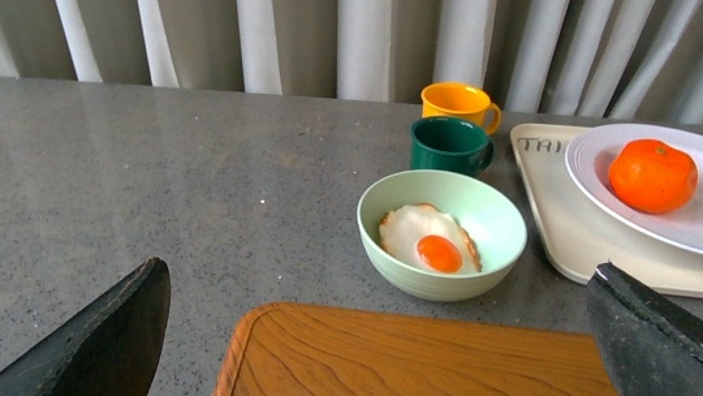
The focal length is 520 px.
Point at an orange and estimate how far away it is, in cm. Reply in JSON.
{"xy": [654, 176], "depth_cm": 47.3}
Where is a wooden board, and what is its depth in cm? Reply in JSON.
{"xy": [326, 388], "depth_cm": 32.6}
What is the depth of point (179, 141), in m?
0.610
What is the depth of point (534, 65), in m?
0.666
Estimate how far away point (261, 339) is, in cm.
35.8
